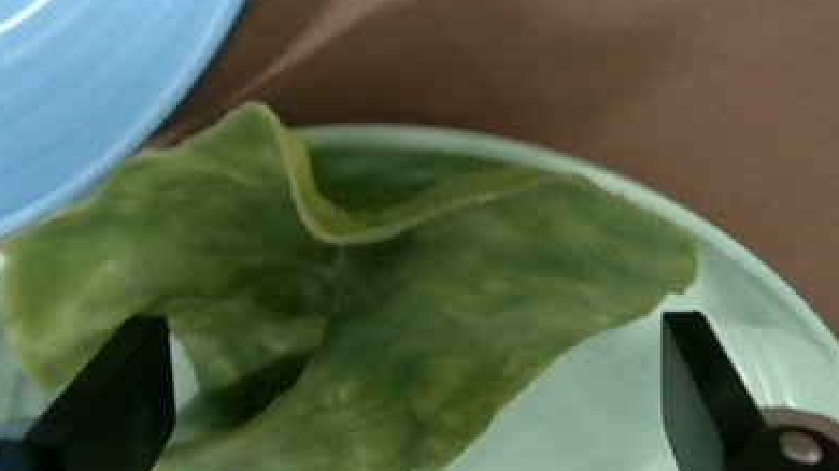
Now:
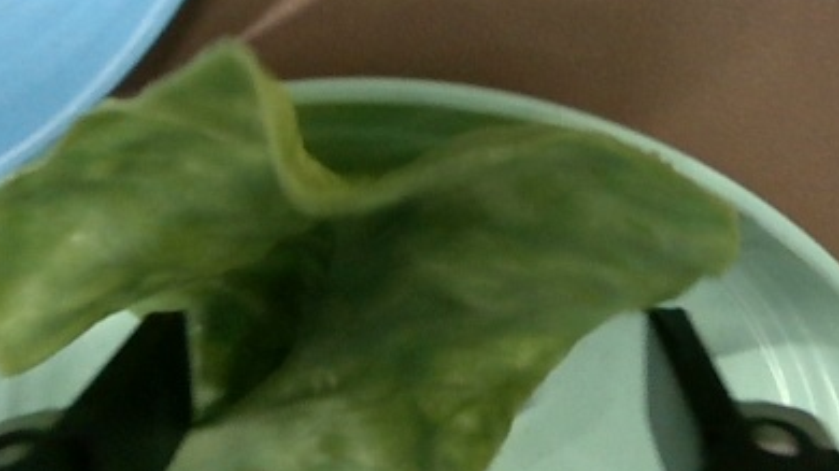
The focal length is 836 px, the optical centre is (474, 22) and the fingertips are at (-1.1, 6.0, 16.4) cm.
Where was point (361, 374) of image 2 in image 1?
[364, 382]
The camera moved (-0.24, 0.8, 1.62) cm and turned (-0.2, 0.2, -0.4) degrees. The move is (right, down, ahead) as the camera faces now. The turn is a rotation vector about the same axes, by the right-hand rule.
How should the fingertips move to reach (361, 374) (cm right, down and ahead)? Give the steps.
In image 1: (364, 382)
Lens distortion: small
With the camera's turn undone = (364, 382) rotated by (0.2, -0.2, 0.4) degrees = (359, 378)
Shift in y = 378 - 374 = 4 px, too small to triangulate
Estimated depth ≈ 13.0 cm
Right of the camera = (x - centre x) × depth / focal length = (361 - 474) × 13.0 / 836 = -1.8 cm
Down from the camera = (y - centre y) × depth / focal length = (374 - 22) × 13.0 / 836 = 5.5 cm
Offset = (right, down, depth) - fingertips = (-1.8, 5.5, 13.0) - (-1.1, 6.0, 16.4) = (-0.7, -0.5, -3.4) cm
Between the fingers? maybe
